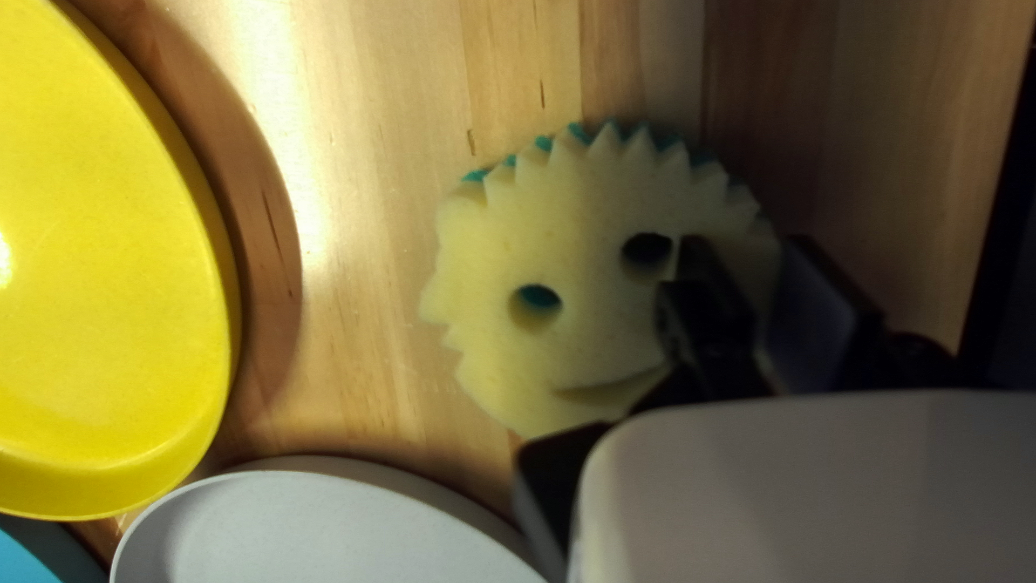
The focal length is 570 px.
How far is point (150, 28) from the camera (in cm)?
18.7
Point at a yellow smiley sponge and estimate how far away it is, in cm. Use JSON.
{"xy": [563, 225], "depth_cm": 15.7}
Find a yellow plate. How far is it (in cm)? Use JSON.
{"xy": [116, 259], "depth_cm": 22.3}
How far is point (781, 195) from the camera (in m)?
0.17
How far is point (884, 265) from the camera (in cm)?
17.8
